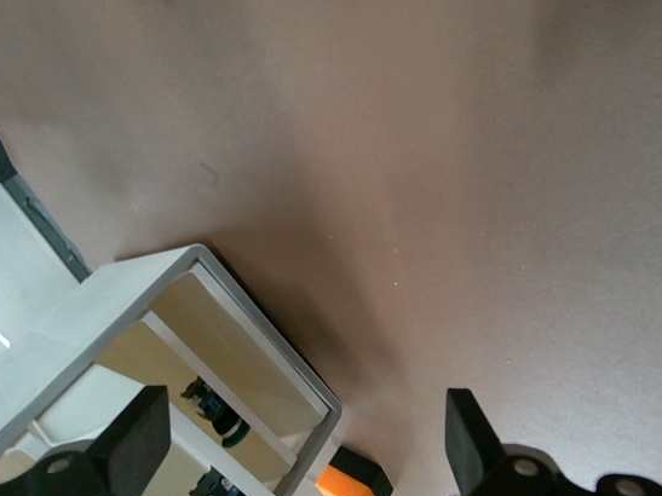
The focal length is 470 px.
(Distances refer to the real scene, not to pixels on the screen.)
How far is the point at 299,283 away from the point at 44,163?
1.434 feet

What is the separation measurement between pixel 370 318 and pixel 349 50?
0.233m

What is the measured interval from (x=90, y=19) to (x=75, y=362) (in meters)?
0.274

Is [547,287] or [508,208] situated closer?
[508,208]

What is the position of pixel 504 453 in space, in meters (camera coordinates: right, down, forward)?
(0.042, 0.050, 0.115)

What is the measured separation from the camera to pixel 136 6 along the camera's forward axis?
1.016ft

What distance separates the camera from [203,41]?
29.4cm

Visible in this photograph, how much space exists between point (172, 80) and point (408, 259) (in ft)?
0.705

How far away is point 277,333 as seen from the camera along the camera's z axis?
20.92 inches

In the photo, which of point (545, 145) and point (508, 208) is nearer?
point (545, 145)

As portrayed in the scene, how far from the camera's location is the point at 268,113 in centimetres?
30.4

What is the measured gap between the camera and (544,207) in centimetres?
23.2

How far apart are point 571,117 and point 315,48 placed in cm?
13.3

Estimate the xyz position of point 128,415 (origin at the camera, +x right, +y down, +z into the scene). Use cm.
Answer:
(-5.6, 4.7, 13.2)

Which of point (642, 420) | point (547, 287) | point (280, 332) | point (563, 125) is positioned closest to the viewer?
point (563, 125)

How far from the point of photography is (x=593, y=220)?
0.724 ft

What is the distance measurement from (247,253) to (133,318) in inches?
4.68

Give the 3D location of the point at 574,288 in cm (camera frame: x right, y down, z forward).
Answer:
(13.3, 2.2, 25.5)

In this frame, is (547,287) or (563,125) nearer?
(563,125)

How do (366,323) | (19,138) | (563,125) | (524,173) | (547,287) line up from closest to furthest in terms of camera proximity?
(563,125)
(524,173)
(547,287)
(366,323)
(19,138)

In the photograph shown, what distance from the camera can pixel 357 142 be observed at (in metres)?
0.276

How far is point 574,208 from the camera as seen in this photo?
0.223 meters

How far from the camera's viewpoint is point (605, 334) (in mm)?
263
